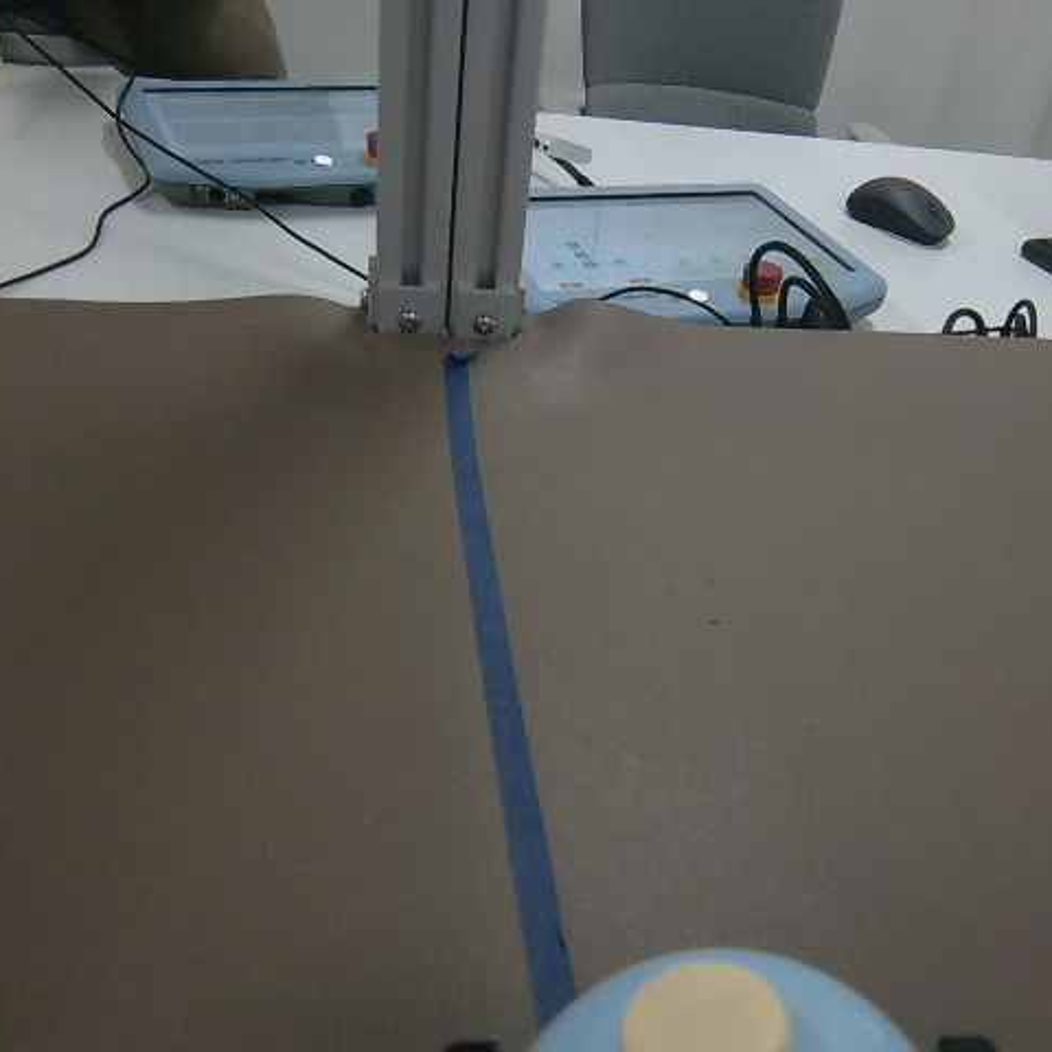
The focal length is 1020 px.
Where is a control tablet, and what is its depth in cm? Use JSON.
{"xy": [698, 248], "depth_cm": 76.9}
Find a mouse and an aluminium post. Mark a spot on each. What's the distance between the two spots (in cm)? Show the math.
Mouse: at (899, 207), depth: about 92.9 cm
Aluminium post: at (456, 163), depth: about 42.4 cm
Difference across the image: about 34.2 cm
Depth difference = 92.9 - 42.4 = 50.5 cm
Straight-line distance = sqrt(difference across the image^2 + depth difference^2) = sqrt(34.2^2 + 50.5^2) = 61.0 cm
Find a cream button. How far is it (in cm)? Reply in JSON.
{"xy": [702, 1022], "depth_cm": 14.6}
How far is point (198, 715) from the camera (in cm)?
27.8
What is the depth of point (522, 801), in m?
0.272
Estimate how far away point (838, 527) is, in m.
0.395
